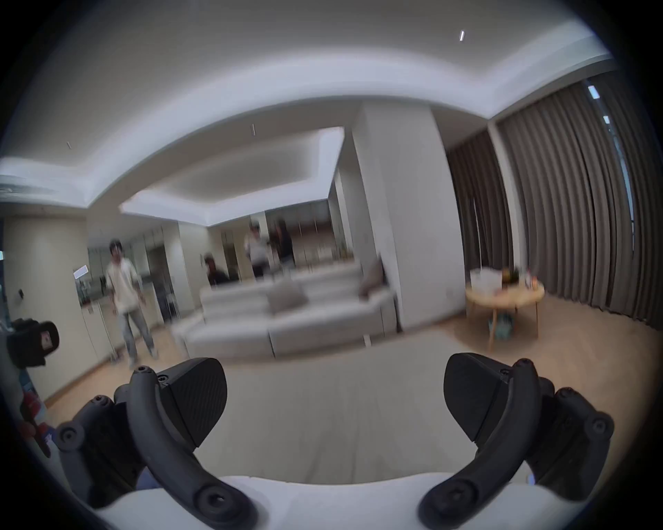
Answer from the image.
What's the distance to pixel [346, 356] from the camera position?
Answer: 104 cm
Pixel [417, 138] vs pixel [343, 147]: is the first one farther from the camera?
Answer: no
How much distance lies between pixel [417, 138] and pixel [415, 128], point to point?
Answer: 12 cm
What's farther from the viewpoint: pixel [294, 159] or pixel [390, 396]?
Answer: pixel [294, 159]
